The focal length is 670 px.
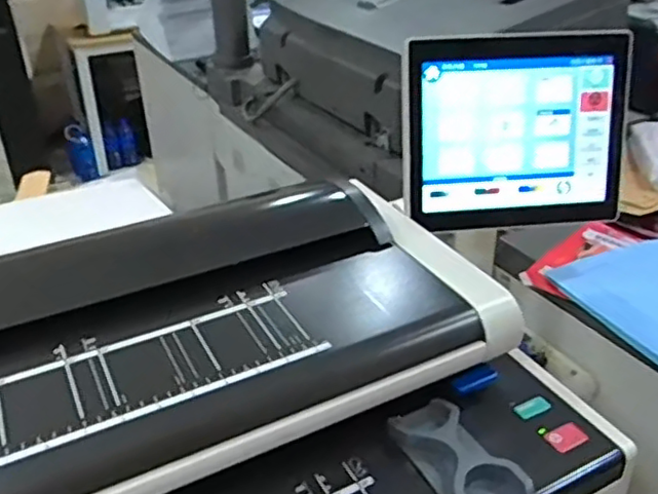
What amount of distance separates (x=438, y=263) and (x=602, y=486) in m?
0.23

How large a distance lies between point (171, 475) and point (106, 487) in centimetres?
4.4

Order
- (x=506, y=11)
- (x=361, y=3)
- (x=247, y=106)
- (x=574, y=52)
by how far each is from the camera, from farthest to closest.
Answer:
1. (x=247, y=106)
2. (x=361, y=3)
3. (x=506, y=11)
4. (x=574, y=52)

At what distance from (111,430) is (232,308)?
0.15 meters

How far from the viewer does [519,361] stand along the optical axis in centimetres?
64.8

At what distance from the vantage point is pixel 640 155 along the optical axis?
114.0 centimetres

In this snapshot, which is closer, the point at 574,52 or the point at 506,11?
the point at 574,52

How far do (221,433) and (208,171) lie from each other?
2088 millimetres

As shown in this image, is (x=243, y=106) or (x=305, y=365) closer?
(x=305, y=365)

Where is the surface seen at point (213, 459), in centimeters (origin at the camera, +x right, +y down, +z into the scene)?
(-8.5, 15.5, 49.2)

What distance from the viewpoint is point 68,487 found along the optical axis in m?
0.46

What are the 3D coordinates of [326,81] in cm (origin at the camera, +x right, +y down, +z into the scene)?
(-0.4, -34.8, 141.5)

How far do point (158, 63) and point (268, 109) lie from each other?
924 millimetres

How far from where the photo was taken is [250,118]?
1.66 meters

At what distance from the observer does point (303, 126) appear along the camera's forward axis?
1.50 meters

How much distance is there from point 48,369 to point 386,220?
0.34 meters

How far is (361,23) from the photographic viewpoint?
138.3cm

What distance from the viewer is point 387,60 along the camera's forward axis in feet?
4.02

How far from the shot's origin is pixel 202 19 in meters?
1.94

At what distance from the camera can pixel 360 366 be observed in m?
0.53

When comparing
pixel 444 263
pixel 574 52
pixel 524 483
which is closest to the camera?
pixel 524 483

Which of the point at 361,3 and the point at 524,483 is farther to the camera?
the point at 361,3

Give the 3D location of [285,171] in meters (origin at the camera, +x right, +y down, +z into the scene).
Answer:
(-0.098, -0.174, 1.542)
